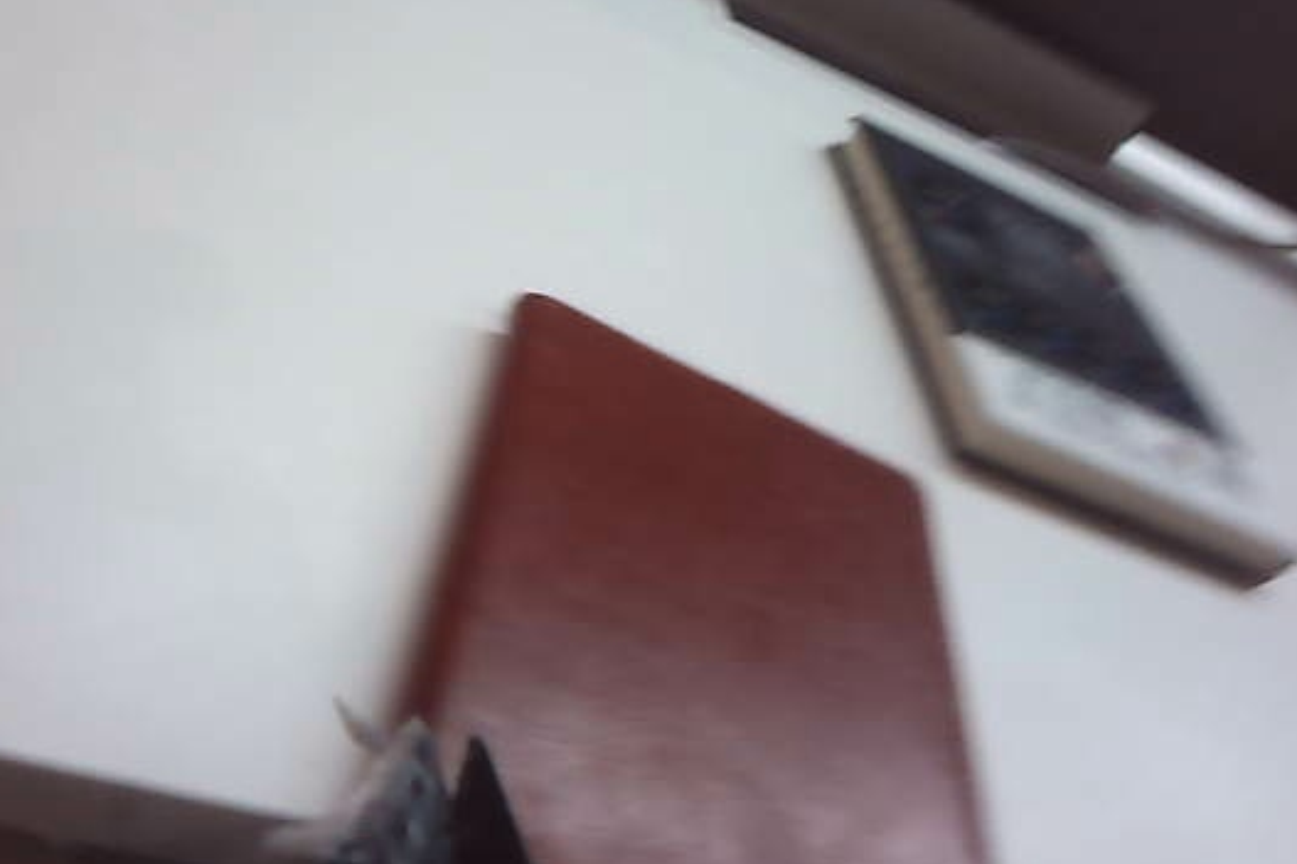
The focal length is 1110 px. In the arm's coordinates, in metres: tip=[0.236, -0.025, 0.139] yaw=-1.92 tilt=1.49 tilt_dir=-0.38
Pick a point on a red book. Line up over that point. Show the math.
Red book: pixel (714, 651)
Where the gripper would land: below the image
Gap right in the image ≈ 0.098 m
Gap up in the image ≈ 0.123 m
Image right, in the arm's axes = (cos(yaw), sin(yaw)) = (cos(-1.92), sin(-1.92)) = (-0.342, -0.940)
Image up, in the arm's axes = (-sin(yaw), cos(yaw)) = (0.940, -0.342)
Move = gap right · image right + gap up · image up = 0.098 · (-0.342, -0.940) + 0.123 · (0.940, -0.342) = (0.082, -0.134) m
Target = tip + move = (0.236, -0.025) + (0.082, -0.134) = (0.318, -0.159) m
Length of the move = √(0.082² + (-0.134)²) = 0.157 m
Lined up before moving (within 0.02 m)? 0.157 ≥ 0.02, so no
